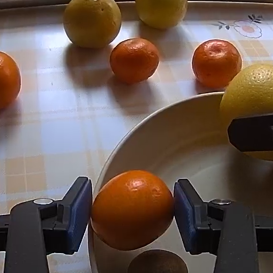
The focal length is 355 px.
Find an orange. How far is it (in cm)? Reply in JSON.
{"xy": [133, 209], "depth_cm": 13.0}
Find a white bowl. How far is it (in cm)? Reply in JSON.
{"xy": [137, 142], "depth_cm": 19.8}
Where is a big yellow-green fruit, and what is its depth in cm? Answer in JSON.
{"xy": [92, 19], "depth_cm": 26.0}
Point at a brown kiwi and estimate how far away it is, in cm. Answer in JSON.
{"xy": [157, 266], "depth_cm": 15.3}
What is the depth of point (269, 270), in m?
0.16
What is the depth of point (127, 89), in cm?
26.2
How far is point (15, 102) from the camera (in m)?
0.24
